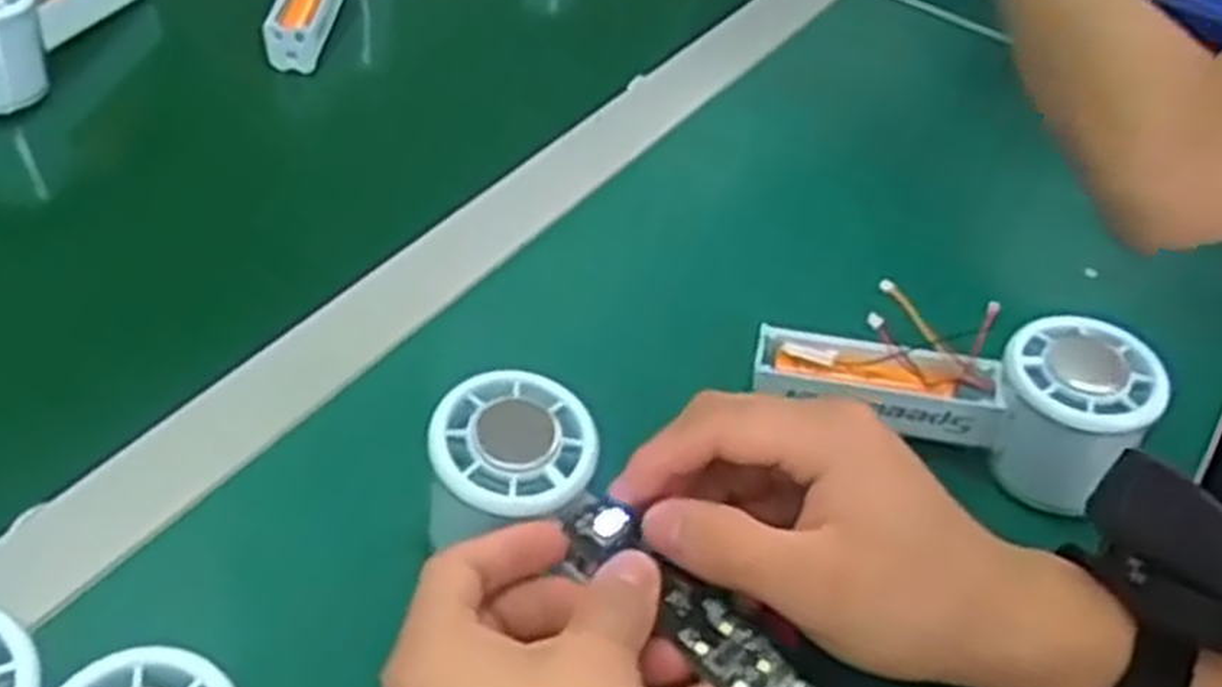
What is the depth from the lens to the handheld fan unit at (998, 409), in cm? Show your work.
Opposite edges: (762, 324), (1107, 474)
Actual size parallel to the image plane ≈ 15.2 cm
Size in pixels = √((1107 - 762)² + (474 - 324)²) = 376 px
Focal length ≈ 1160 px
Depth = focal length · actual size / size in pixels = 1160 · 15.2 / 376 = 46.9 cm
